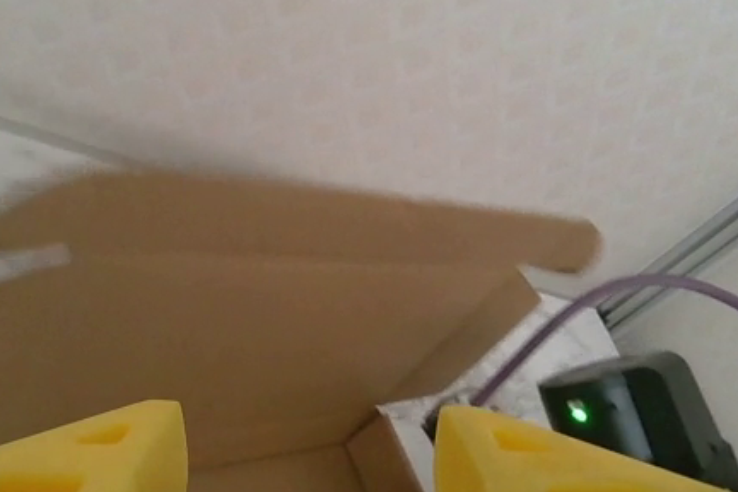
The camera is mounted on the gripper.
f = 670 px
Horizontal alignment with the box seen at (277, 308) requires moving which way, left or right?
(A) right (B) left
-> (B)
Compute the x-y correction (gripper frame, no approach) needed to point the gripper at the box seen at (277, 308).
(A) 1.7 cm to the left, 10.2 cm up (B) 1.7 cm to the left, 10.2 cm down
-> (B)
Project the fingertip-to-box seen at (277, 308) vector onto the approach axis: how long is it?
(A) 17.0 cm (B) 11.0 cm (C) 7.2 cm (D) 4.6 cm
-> (A)
